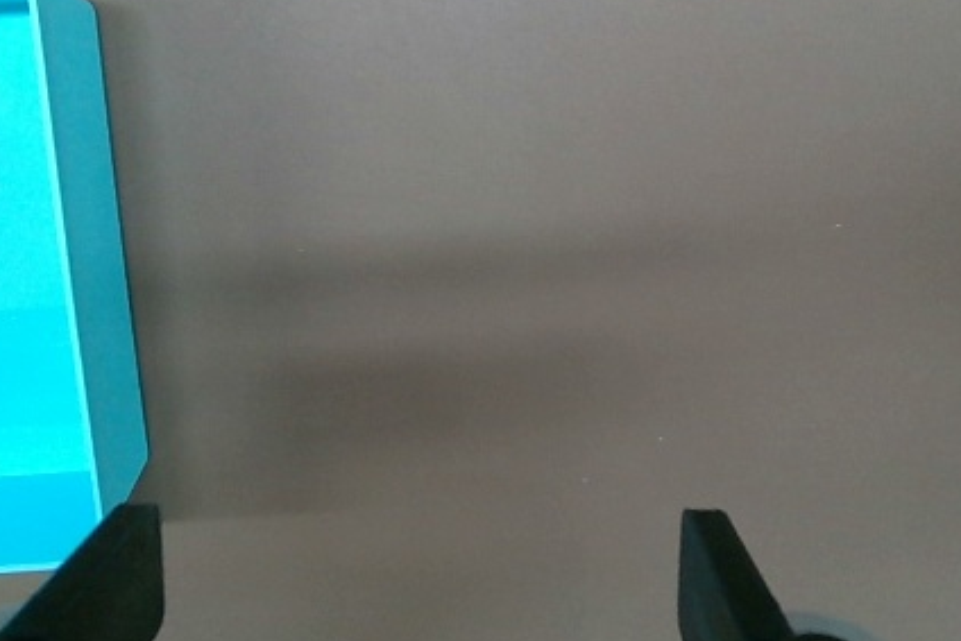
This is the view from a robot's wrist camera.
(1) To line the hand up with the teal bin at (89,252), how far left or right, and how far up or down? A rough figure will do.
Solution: left: 20 centimeters, then up: 0 centimeters
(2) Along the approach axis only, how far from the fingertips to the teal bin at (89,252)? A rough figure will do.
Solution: ~31 centimeters
